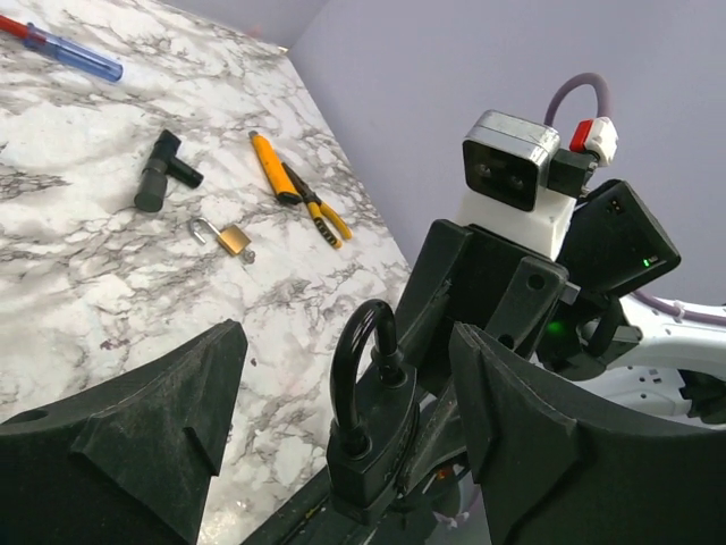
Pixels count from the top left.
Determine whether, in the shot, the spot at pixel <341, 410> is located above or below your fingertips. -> below
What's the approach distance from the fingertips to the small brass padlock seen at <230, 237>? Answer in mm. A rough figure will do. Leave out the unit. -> 305
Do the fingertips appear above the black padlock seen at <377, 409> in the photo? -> yes
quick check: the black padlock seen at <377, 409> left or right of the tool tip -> right
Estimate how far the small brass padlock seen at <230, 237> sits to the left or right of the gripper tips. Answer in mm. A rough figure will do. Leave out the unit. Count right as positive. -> -159
